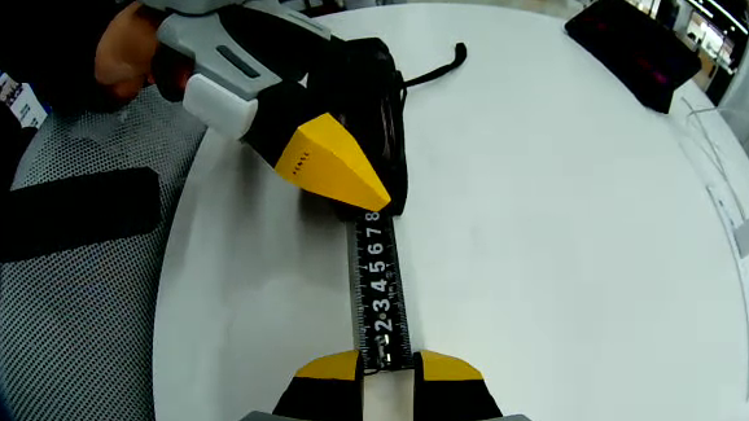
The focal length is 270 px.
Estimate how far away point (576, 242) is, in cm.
14.9
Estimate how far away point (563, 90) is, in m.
0.23
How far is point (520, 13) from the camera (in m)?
0.36
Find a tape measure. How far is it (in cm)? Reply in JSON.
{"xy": [381, 327], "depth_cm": 11.1}
